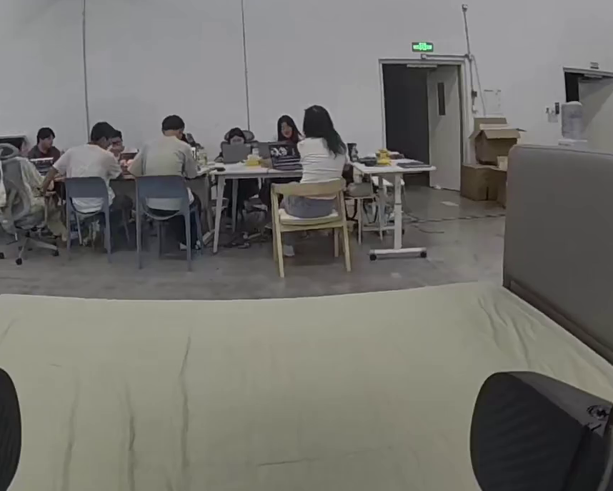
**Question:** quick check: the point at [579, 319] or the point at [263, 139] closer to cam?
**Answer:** the point at [579, 319]

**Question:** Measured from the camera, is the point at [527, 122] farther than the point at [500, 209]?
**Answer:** yes

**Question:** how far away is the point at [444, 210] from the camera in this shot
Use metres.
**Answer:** around 5.36 meters

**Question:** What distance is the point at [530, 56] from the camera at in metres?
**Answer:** around 6.06 meters

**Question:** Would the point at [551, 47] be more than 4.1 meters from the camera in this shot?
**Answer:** yes

